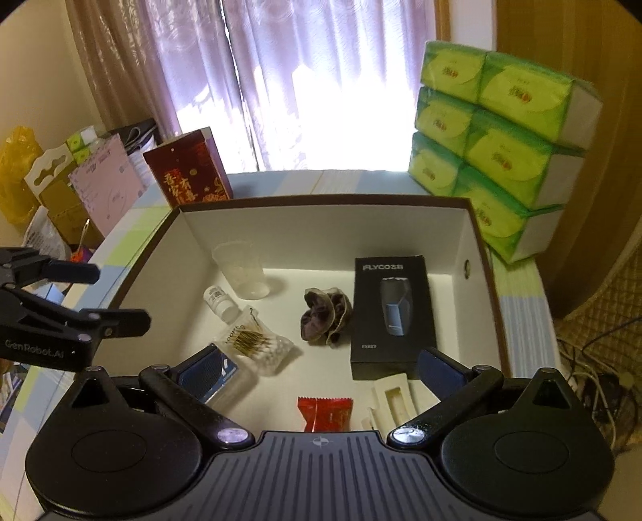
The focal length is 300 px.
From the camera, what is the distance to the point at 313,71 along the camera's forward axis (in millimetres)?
1013

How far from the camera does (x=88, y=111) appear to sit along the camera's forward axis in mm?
1193

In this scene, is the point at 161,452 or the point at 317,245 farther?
the point at 317,245

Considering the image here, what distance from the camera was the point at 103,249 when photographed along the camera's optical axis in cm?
49.9

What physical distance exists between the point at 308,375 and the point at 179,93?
144.9 centimetres

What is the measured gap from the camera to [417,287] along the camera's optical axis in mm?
284

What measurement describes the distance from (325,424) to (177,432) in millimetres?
213

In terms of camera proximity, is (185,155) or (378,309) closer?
(378,309)

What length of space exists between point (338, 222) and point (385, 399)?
183mm

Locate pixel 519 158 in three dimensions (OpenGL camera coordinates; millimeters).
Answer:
(233, 124, -256)

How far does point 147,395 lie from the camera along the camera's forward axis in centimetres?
7.1

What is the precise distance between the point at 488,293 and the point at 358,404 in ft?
0.515

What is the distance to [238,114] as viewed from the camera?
3.943 ft

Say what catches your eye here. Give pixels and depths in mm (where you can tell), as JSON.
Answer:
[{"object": "open white box", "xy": [321, 198], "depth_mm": 297}, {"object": "red sachet", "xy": [325, 413], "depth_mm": 240}, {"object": "black shaver box", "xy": [391, 313], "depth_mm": 270}, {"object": "white clip", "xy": [391, 401], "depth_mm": 242}, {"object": "small white bottle", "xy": [219, 301], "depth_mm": 344}, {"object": "clear cup", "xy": [241, 267]}]

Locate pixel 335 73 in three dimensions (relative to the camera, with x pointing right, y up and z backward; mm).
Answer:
(91, 787, -1004)

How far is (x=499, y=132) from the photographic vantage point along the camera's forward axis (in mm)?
272

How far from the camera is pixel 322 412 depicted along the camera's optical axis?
24.0 centimetres
